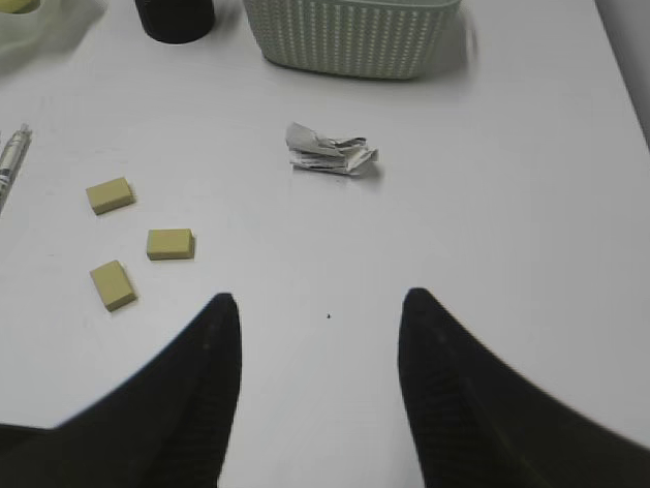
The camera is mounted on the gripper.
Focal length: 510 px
- Estimate how far from the lens the spot at pixel [428, 412] is.
- 100 millimeters.
- How far is the spot at pixel [555, 449] from where the picture was taken?
- 64 millimeters.
- what's the real distance the spot at pixel [312, 35] to the spot at pixel [84, 334]
- 304 millimeters.
- Okay, the spot at pixel [84, 334] versus the spot at pixel [475, 49]: which one's closer to the camera?
- The spot at pixel [84, 334].
